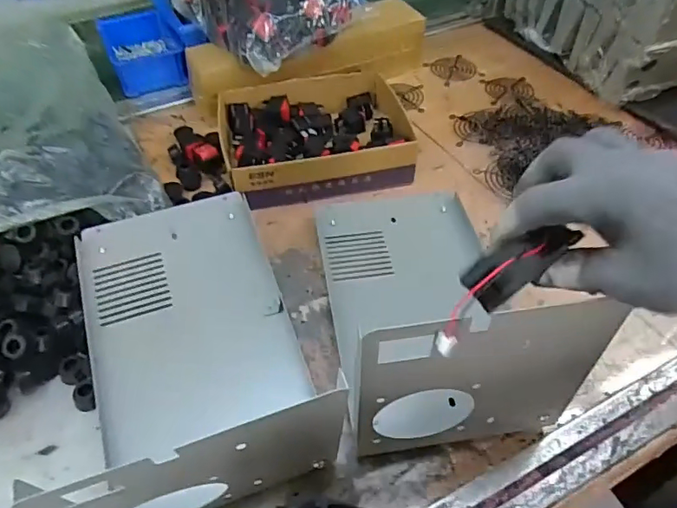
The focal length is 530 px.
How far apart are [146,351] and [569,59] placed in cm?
67.0

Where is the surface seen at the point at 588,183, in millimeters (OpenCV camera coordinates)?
(123, -35, 258)

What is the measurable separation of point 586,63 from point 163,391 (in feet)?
2.187

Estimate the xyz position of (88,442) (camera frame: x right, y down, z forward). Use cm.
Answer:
(-19.4, 14.7, 41.1)

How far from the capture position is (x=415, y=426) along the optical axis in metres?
0.412

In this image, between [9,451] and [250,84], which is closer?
[9,451]

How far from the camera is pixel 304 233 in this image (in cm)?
56.3

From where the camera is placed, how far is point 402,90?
2.412ft

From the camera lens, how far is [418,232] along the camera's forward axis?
53.6 cm

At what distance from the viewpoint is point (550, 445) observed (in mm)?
401

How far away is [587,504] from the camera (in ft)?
1.958

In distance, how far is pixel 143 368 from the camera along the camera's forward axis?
419 mm

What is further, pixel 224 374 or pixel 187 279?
pixel 187 279

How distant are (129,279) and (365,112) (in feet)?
1.172

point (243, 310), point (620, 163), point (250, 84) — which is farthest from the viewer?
point (250, 84)

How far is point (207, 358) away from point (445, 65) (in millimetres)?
562

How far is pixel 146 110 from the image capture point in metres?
0.730

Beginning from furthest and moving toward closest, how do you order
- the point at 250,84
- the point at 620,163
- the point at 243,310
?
the point at 250,84 > the point at 243,310 > the point at 620,163

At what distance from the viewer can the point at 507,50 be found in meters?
0.807

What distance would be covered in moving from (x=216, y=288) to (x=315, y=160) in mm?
183

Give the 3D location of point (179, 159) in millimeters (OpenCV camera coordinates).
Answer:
(-188, -111, 623)

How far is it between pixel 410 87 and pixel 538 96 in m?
0.175

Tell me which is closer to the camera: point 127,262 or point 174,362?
point 174,362
